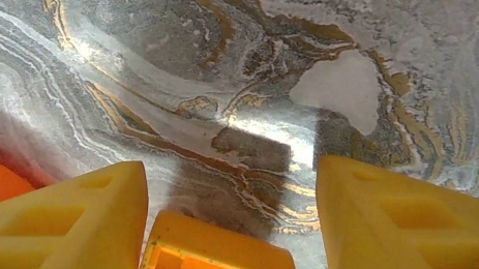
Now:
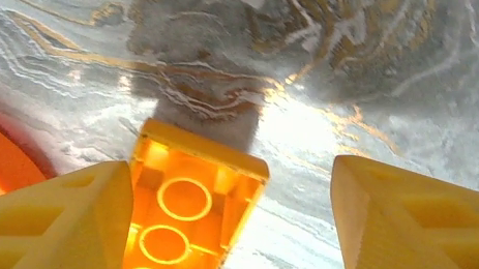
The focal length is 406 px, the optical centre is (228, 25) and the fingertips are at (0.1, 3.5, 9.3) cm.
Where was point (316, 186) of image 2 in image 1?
out of view
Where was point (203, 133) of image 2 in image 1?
[269, 239]
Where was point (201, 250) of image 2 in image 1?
out of view
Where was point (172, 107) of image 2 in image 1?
[243, 209]
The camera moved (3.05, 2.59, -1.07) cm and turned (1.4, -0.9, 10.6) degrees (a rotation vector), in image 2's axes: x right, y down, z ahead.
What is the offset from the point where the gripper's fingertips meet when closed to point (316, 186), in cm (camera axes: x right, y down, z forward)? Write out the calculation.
Match in image 1: out of view, so can't triangulate
Depth ≈ 12.0 cm
Right of the camera = (x - centre x) × depth / focal length = (316 - 228) × 12.0 / 406 = 2.6 cm
Down from the camera = (y - centre y) × depth / focal length = (186 - 25) × 12.0 / 406 = 4.8 cm
Offset = (right, down, depth) - fingertips = (2.6, 4.8, 12.0) - (0.1, 3.5, 9.3) = (2.5, 1.3, 2.7) cm
Would the fingertips close on that exact spot? no
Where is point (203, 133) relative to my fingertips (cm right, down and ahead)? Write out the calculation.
Match in image 1: (269, 239)
Lens distortion: small
Corrected for the turn = (269, 239) rotated by (-1.4, 0.9, -10.6) degrees = (316, 240)
Parallax in x = 316 - 203 = 113 px
Pixels from centre = 316 - 228 = 88 px
Depth = (focal length × move right - pixels from centre × move ahead) / parallax = (406 × 3.05 - 88 × (-1.07)) / 113 = (1238.3 - (-94.16)) / 113 = 1332.46 / 113 = 11.8 cm
Right of the camera = (x - centre x) × depth / focal length = (203 - 228) × 11.8 / 406 = -0.7 cm
Down from the camera = (y - centre y) × depth / focal length = (133 - 25) × 11.8 / 406 = 3.1 cm
Offset = (right, down, depth) - fingertips = (-0.7, 3.1, 11.8) - (0.1, 3.5, 9.3) = (-0.8, -0.4, 2.5) cm
Would the fingertips close on that exact spot? no
